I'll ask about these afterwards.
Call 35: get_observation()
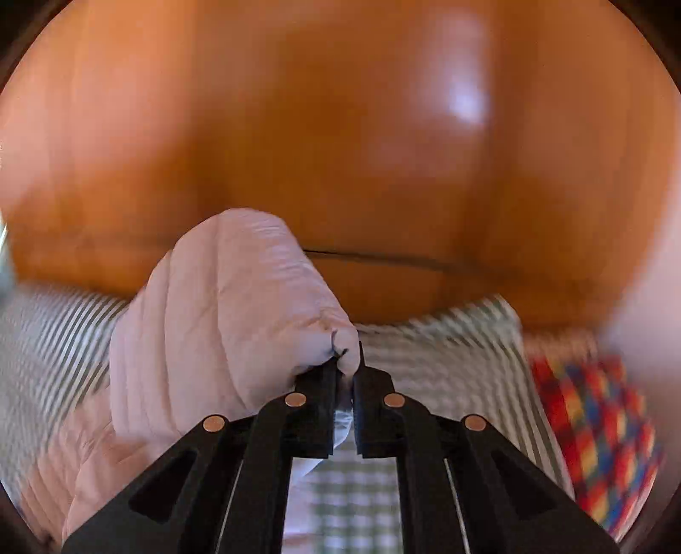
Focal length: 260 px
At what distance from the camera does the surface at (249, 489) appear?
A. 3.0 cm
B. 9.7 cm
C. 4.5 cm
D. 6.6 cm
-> C
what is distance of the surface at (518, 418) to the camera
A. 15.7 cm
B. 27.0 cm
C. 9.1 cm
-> B
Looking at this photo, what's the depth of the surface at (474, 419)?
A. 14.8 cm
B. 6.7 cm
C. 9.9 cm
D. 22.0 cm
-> B
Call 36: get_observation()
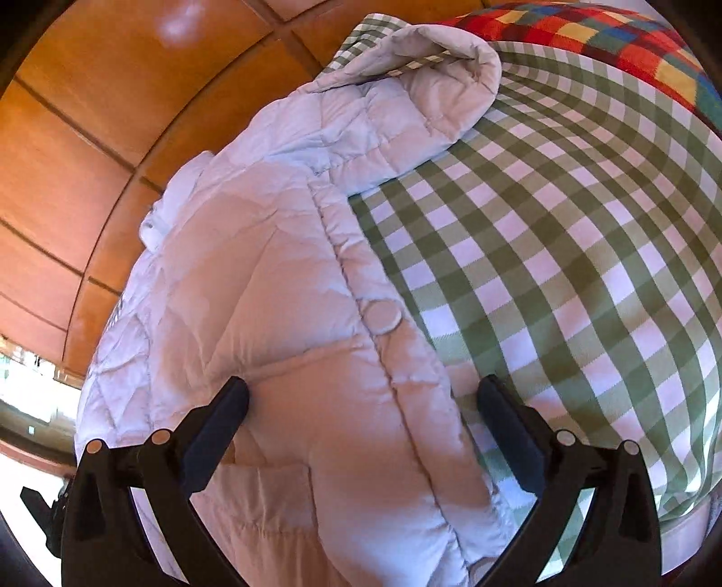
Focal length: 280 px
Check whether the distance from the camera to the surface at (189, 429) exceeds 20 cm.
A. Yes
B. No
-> B
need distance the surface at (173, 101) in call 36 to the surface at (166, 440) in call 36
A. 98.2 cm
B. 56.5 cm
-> B
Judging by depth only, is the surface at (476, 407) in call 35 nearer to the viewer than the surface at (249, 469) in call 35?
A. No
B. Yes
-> A
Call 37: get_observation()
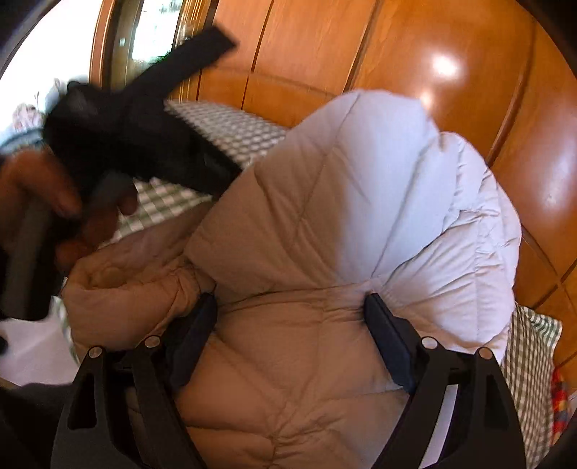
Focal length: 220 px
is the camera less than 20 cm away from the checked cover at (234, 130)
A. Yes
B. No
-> B
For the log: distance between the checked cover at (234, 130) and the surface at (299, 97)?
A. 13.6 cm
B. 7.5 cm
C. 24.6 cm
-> C
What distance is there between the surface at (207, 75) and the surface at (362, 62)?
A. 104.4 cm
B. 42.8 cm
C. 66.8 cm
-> C
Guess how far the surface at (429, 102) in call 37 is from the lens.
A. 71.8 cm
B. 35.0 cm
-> B
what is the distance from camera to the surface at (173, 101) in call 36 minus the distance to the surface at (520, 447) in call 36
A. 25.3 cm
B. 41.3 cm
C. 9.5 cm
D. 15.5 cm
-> A
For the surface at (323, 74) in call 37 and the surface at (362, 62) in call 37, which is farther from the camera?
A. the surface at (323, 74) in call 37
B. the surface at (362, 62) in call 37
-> A
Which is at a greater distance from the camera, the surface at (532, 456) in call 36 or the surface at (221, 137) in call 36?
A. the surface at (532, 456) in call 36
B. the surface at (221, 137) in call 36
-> B
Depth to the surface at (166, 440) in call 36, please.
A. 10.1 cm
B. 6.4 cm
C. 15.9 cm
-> B
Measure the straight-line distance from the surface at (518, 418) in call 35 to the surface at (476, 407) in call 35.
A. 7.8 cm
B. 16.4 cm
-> A
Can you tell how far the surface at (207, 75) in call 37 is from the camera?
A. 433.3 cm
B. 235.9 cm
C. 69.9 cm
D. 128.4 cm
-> C
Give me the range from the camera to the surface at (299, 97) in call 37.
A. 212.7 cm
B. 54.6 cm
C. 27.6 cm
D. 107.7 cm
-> B
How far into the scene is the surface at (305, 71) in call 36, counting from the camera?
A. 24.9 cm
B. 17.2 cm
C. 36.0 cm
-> C
